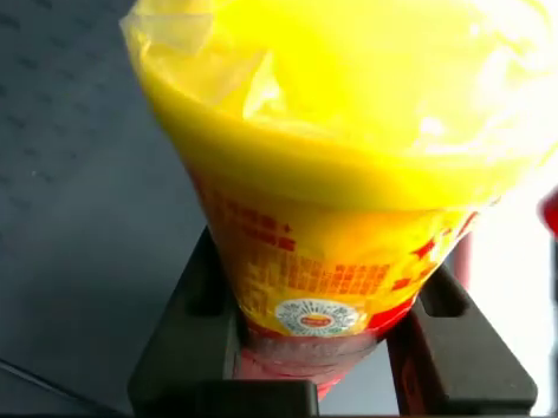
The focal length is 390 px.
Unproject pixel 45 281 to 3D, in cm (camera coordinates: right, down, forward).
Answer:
(-14.5, 4.5, 24.0)

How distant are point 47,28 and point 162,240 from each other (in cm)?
15.2

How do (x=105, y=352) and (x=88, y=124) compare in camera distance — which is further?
(x=88, y=124)

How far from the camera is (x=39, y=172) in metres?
0.27

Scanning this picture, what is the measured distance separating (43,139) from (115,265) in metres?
0.10

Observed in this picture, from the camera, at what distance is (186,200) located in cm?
28.9

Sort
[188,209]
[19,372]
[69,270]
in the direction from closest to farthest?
1. [19,372]
2. [69,270]
3. [188,209]

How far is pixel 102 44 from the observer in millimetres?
298

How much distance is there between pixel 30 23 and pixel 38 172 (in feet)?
0.32

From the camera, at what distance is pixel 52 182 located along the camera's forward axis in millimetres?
282

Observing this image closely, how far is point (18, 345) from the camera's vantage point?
8.58 inches

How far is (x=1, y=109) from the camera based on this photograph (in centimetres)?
23.0

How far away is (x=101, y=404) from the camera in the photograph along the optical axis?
20.6 cm

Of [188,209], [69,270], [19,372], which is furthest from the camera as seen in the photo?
[188,209]

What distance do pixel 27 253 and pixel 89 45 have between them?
0.15m

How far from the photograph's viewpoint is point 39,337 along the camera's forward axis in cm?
22.2

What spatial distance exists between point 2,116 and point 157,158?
0.10 meters

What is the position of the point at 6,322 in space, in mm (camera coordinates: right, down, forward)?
(-158, 66, 224)

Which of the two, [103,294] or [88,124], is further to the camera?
[88,124]

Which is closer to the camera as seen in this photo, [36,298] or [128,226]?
[36,298]

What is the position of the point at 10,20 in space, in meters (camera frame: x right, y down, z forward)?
(-0.151, -0.106, 0.219)

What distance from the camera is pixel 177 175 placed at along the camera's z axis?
11.90 inches

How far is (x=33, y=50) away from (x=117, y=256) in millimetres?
138
